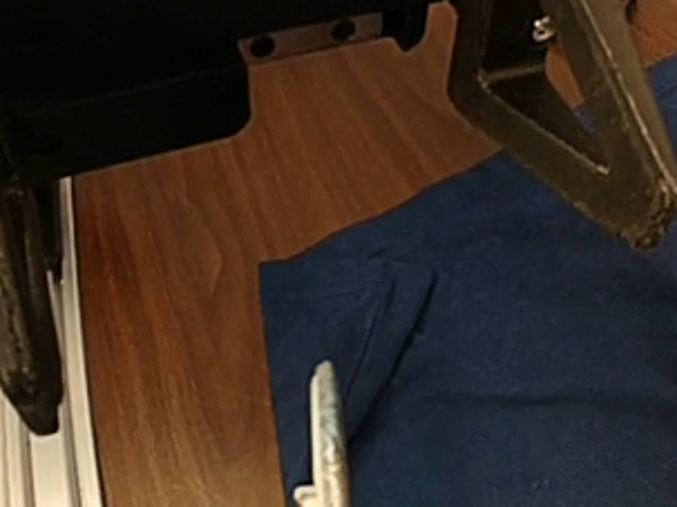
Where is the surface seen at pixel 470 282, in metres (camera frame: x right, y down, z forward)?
(0.072, 0.016, 0.412)

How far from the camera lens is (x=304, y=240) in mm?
462

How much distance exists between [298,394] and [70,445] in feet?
0.45

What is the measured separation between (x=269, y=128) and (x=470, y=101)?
15.09 inches

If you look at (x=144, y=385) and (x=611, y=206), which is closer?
(x=611, y=206)

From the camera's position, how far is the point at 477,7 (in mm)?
149

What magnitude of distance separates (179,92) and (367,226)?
12.13 inches

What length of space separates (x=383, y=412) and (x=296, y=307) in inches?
3.29

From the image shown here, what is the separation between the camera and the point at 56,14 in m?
0.13

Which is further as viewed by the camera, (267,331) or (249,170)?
(249,170)

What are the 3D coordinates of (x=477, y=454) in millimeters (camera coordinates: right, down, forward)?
(66, 97, 351)

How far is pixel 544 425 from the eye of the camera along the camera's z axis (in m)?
0.35

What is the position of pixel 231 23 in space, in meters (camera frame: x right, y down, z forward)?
(-0.022, -0.046, 0.147)

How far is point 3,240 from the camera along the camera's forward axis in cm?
8.8

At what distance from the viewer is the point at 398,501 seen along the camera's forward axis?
344mm

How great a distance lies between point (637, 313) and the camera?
37.5 cm

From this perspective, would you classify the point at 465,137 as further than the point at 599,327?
Yes

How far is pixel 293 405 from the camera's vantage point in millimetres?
385

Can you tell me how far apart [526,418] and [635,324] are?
0.254 ft

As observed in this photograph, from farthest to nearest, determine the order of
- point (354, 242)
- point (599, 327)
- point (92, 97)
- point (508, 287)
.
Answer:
point (354, 242)
point (508, 287)
point (599, 327)
point (92, 97)

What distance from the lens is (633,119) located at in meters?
0.11

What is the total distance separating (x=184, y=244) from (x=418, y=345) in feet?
0.57

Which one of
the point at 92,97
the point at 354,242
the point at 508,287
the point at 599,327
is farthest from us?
the point at 354,242
